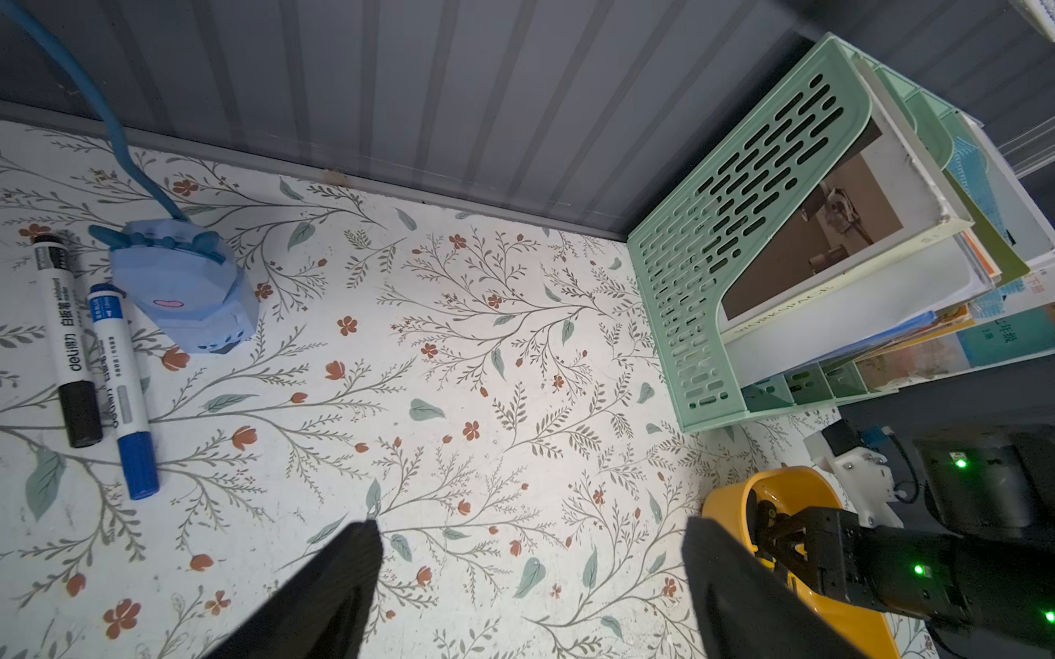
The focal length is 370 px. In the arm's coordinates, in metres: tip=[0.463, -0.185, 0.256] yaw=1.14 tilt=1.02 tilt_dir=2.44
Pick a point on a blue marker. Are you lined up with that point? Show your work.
Blue marker: at (129, 419)
Spot straight below the gripper: (405, 540)
Offset right in the image ≈ -0.182 m
Offset up in the image ≈ 0.064 m
Image right, in the arm's axes = (cos(yaw), sin(yaw)) = (cos(1.14), sin(1.14)) = (0.418, 0.909)
Image up, in the arm's axes = (-sin(yaw), cos(yaw)) = (-0.909, 0.418)
Move = offset right · image right + offset up · image up = -0.182 · (0.418, 0.909) + 0.064 · (-0.909, 0.418) = (-0.134, -0.139) m
Target = tip + move = (0.463, -0.185) + (-0.134, -0.139) = (0.329, -0.324) m
Distance to move = √((-0.134)² + (-0.139)²) = 0.193 m
Lined up (within 0.02 m)? 0.193 ≥ 0.02, so no
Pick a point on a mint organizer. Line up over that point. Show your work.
Mint organizer: at (694, 245)
Spot straight below the gripper: (405, 540)
Offset right in the image ≈ 0.261 m
Offset up in the image ≈ 0.275 m
Image right, in the arm's axes = (cos(yaw), sin(yaw)) = (cos(1.14), sin(1.14)) = (0.418, 0.909)
Image up, in the arm's axes = (-sin(yaw), cos(yaw)) = (-0.909, 0.418)
Move = offset right · image right + offset up · image up = 0.261 · (0.418, 0.909) + 0.275 · (-0.909, 0.418) = (-0.141, 0.352) m
Target = tip + move = (0.463, -0.185) + (-0.141, 0.352) = (0.322, 0.167) m
Distance to move = √((-0.141)² + 0.352²) = 0.379 m
Lined up already (within 0.02 m)? 0.379 ≥ 0.02, so no
